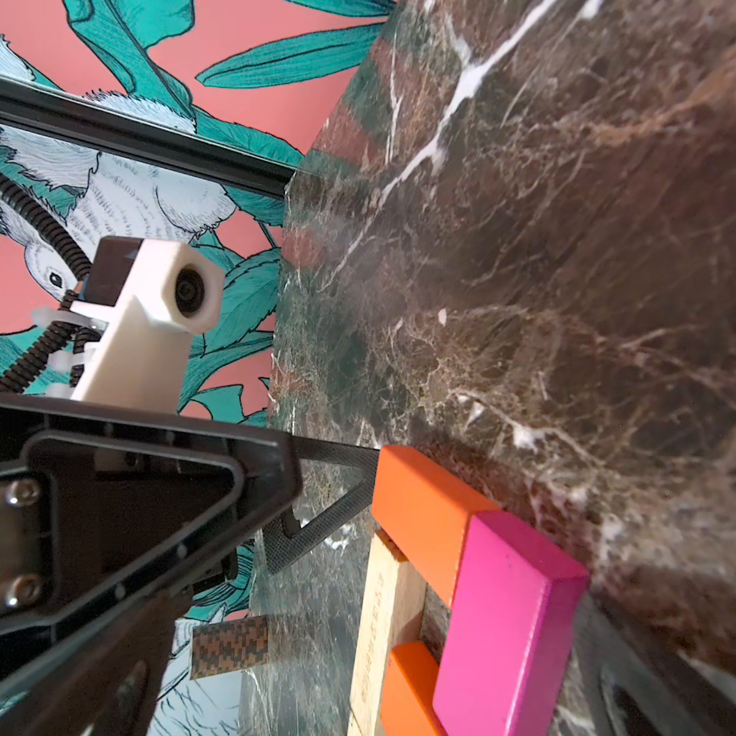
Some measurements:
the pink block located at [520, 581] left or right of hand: right
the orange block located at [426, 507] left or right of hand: right
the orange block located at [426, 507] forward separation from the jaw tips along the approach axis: 4.3 centimetres
